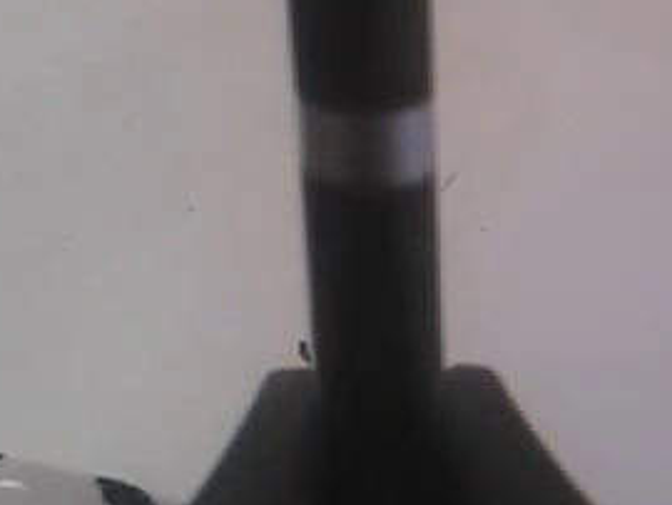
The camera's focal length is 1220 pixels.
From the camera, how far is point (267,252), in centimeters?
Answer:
It's roughly 36.1 centimeters from the lens.
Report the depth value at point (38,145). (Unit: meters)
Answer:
It's 0.393 meters away.
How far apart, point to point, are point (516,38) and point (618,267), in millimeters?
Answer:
About 89 millimeters.
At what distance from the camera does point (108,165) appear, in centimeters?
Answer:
Looks like 38.5 centimeters.
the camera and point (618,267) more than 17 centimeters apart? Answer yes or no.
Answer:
yes
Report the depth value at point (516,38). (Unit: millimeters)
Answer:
Roughly 390 millimeters.
